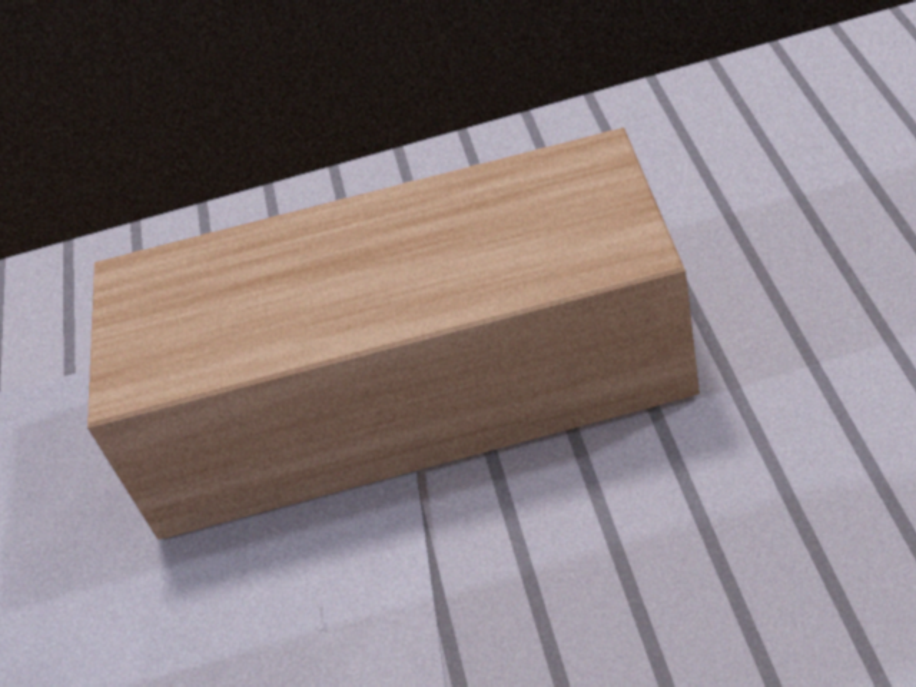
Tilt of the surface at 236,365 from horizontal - 0°
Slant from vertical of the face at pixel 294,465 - 0°
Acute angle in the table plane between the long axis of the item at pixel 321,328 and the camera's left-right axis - 9°
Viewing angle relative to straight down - 45°
